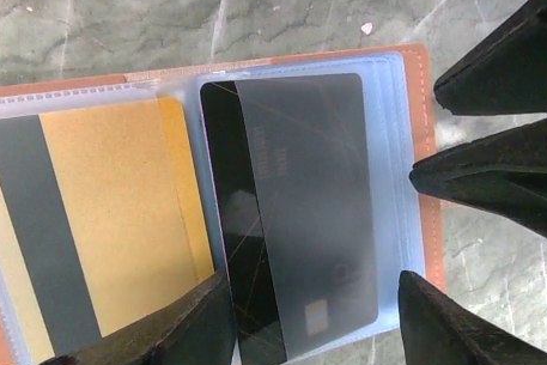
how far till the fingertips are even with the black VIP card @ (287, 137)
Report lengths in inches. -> around 1.1 in
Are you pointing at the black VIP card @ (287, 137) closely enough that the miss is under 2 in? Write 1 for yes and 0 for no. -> 1
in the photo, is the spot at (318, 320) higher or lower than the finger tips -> lower
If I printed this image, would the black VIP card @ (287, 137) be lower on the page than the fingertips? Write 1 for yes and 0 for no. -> 0
